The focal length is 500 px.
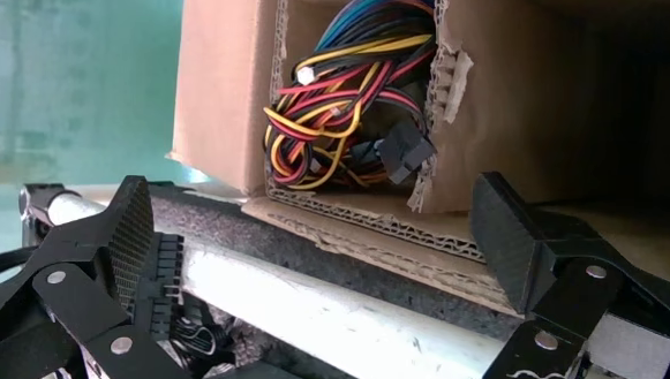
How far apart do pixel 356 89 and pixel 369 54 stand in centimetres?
1.4

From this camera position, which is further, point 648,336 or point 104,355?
point 648,336

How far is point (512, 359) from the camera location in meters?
0.09

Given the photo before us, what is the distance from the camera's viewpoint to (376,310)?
0.18 m

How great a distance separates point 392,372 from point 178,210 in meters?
0.26

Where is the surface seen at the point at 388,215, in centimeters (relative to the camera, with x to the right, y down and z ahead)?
(1.9, 1.0, 19.3)

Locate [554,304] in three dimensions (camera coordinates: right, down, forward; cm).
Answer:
(4.2, 2.2, 10.3)

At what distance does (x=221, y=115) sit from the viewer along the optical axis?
0.26 metres

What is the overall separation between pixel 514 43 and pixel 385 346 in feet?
0.43

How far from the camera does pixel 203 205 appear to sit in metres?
0.37

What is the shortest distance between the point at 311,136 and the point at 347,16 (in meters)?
0.05

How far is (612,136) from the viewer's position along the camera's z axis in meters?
0.30

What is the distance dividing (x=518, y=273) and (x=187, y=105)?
0.24 m

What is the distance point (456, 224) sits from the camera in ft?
0.61

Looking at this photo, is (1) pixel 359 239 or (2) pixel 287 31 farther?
(2) pixel 287 31

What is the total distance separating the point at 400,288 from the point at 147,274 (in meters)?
0.12

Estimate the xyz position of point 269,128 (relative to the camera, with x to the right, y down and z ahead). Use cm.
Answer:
(-2.9, -2.7, 21.9)

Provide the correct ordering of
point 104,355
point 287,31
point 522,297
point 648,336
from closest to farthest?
1. point 104,355
2. point 648,336
3. point 522,297
4. point 287,31

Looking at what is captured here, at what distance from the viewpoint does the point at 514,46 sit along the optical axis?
0.688ft

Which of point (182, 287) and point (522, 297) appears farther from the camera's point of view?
point (182, 287)

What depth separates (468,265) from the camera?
0.538 ft

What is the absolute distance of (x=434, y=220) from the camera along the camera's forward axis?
189 mm

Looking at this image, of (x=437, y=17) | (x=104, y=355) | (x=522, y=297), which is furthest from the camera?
(x=437, y=17)
